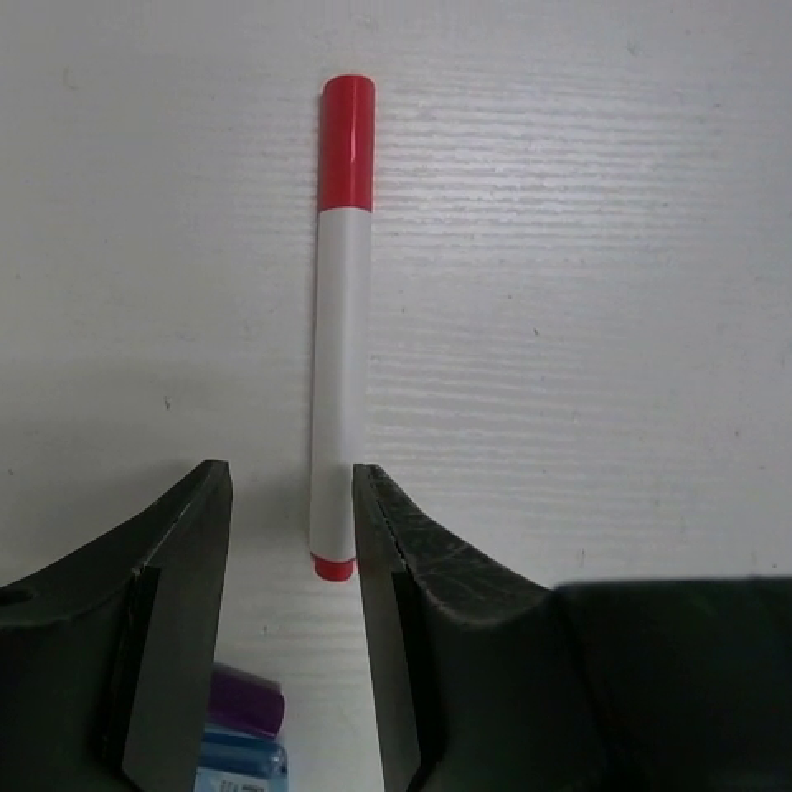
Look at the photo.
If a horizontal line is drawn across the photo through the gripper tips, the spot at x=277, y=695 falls below it.
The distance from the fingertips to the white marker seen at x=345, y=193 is 7 cm.
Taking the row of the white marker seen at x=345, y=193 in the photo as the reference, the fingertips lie below it.
